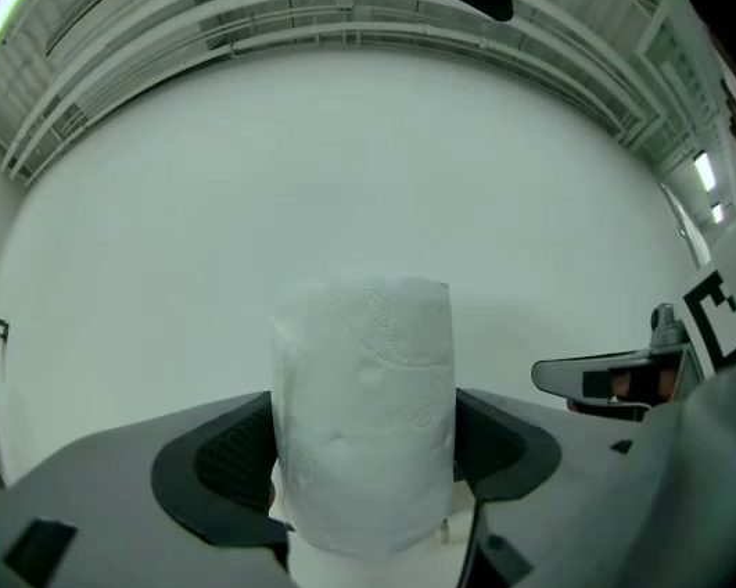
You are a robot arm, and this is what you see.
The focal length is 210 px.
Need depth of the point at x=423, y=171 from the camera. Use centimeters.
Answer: Depth: 37.2 cm.
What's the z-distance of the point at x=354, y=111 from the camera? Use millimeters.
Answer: I'd say 439 mm.
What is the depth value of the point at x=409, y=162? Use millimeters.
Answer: That's 378 mm.
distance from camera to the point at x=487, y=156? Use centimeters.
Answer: The point at x=487, y=156 sits about 41.3 cm away.
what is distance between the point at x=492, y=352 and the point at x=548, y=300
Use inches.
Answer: 6.2 in or so.
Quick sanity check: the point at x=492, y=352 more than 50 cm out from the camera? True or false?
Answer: false
